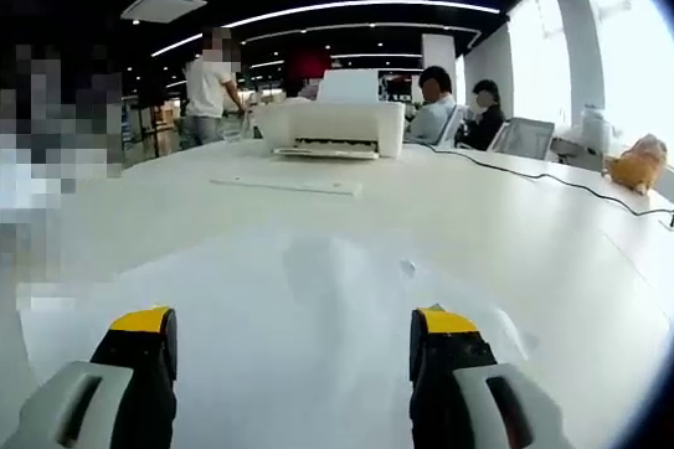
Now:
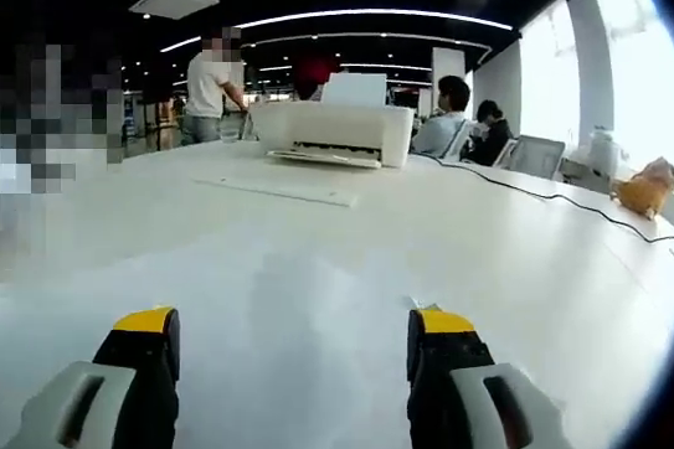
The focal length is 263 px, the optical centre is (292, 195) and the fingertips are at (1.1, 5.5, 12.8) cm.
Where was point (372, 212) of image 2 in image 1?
[374, 203]
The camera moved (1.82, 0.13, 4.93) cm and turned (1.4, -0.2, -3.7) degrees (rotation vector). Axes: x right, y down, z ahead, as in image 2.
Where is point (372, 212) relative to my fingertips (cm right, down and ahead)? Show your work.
Same point in image 1: (374, 203)
Lens distortion: small
Without the rotation = (374, 203) rotated by (-1.4, 0.2, 3.7) degrees = (374, 215)
Shift in y = 215 - 212 = 3 px, too small to triangulate
Depth ≈ 32.3 cm
Right of the camera ≈ 10.3 cm
Down from the camera ≈ 2.2 cm
Offset = (right, down, depth) - fingertips = (10.3, 2.2, 32.3) - (1.1, 5.5, 12.8) = (9.2, -3.3, 19.5) cm
Between the fingers? no
